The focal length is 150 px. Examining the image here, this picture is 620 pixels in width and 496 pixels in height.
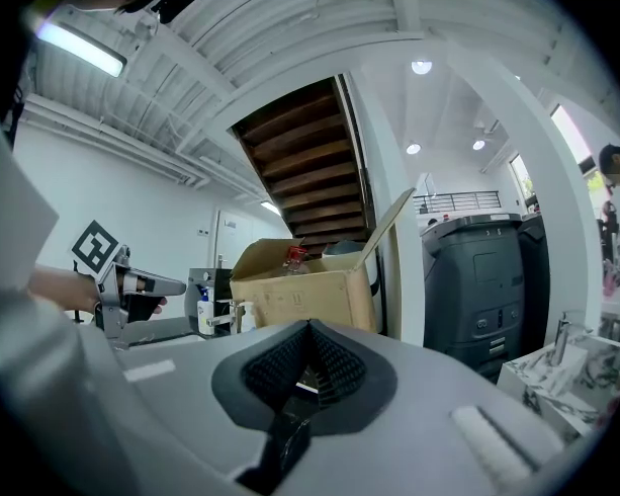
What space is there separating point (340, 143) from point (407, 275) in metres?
1.567

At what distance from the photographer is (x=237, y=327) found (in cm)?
51.0

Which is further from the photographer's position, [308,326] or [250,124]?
[250,124]

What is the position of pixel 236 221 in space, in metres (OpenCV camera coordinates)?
(-1.569, -0.569, 3.045)

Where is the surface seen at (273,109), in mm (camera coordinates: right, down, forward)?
(-403, -1510, 1309)

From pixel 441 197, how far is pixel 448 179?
2.311 feet

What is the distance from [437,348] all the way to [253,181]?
3031 mm

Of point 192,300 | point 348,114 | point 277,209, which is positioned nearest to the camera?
point 192,300

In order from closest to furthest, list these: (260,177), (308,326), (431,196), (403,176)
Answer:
(308,326)
(403,176)
(260,177)
(431,196)

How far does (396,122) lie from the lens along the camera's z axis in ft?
10.361

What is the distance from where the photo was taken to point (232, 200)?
116.16 inches

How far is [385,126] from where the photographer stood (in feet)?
2.068

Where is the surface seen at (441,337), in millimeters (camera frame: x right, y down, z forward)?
(631, 433, 534)

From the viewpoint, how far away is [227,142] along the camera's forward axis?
1.494 m

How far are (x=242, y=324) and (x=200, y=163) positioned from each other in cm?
227.7

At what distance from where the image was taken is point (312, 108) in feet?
3.950

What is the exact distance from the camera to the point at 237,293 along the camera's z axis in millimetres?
581

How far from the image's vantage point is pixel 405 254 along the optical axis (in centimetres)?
55.1

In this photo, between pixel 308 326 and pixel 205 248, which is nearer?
pixel 308 326

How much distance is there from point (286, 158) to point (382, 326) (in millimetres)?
2099

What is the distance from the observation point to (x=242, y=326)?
0.476 meters

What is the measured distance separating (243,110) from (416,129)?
4.734 metres

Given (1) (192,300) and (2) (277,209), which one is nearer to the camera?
(1) (192,300)
